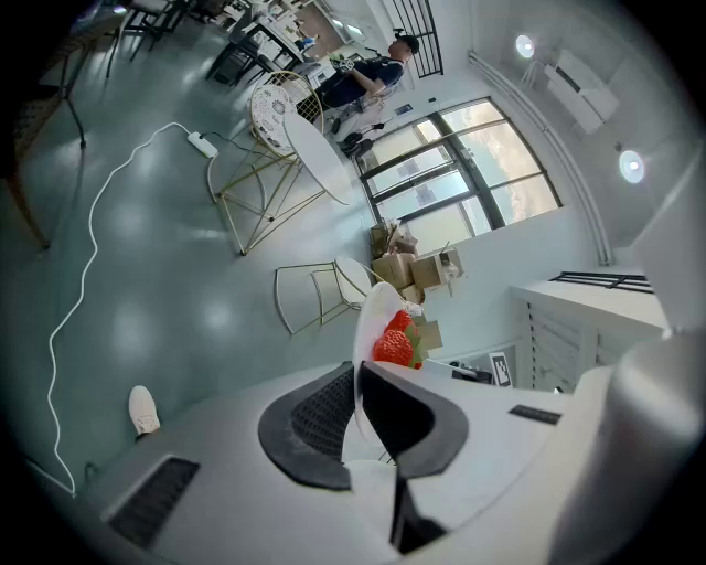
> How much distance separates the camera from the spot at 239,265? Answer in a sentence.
That's 0.86 m.
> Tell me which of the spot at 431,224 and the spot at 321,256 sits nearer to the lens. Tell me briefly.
Should be the spot at 321,256.
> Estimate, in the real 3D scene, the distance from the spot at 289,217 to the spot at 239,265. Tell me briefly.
Looks like 0.69 m.
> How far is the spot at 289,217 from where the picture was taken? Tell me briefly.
1.36 m or so.
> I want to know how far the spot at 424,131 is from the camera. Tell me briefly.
3.31 m or so.
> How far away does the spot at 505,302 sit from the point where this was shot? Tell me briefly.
Estimated at 2.73 m.
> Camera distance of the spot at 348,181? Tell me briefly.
0.87 m.
